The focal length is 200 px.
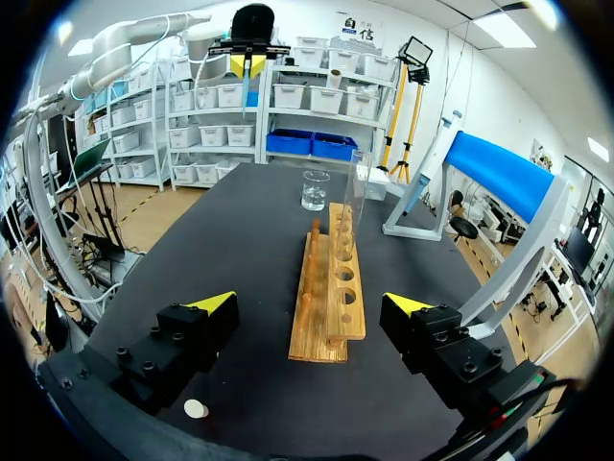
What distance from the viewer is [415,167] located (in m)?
2.29

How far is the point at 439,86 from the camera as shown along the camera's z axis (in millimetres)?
1677

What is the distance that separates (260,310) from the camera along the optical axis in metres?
0.25

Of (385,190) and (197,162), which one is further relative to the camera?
(197,162)

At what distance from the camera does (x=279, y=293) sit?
0.28 metres

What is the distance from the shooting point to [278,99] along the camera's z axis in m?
1.58

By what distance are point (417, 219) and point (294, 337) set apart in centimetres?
47.7

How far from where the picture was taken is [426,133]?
6.686ft

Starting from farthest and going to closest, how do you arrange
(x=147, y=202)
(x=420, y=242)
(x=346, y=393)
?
(x=147, y=202)
(x=420, y=242)
(x=346, y=393)

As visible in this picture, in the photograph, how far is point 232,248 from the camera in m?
0.35

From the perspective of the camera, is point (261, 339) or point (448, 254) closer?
point (261, 339)

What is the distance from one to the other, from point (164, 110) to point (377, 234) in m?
2.90

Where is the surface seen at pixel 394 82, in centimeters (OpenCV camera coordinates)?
(75.5, -128.5, 137.8)

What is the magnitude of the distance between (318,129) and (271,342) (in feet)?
7.68

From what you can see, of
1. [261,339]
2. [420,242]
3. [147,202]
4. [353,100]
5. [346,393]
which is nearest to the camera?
[346,393]

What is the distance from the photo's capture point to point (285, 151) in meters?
1.80

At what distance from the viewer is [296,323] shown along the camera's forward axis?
0.754ft

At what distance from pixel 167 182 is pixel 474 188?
4360 millimetres

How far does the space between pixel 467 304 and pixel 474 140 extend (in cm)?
24.8

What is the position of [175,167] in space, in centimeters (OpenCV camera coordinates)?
(-158.6, -66.6, 191.1)

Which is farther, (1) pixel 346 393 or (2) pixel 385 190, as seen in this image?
(2) pixel 385 190

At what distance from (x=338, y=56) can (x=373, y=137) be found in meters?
1.04

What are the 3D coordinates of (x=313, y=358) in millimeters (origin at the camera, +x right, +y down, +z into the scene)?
(3, 151, 192)
